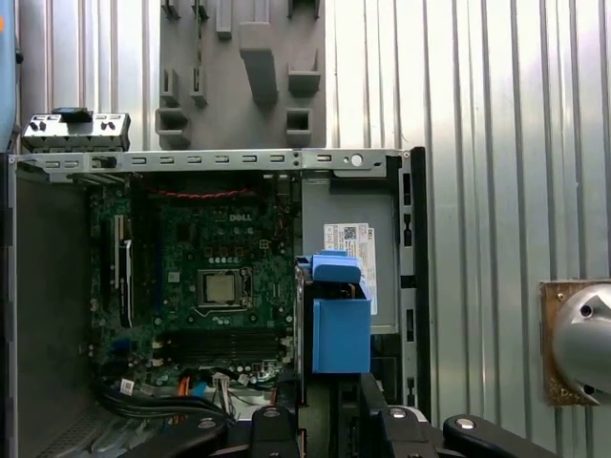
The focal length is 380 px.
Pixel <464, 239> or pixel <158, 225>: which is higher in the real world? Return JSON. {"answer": "pixel <158, 225>"}
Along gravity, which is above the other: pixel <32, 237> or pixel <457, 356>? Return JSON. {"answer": "pixel <32, 237>"}
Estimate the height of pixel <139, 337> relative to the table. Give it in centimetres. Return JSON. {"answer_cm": 1.9}
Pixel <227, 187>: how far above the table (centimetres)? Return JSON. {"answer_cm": 15.9}
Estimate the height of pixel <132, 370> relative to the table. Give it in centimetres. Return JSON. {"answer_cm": 2.4}
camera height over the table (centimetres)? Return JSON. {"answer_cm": 47.4}
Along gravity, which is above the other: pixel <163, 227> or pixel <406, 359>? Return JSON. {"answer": "pixel <406, 359>"}
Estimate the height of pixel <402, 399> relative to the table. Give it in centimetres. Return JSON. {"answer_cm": 16.5}
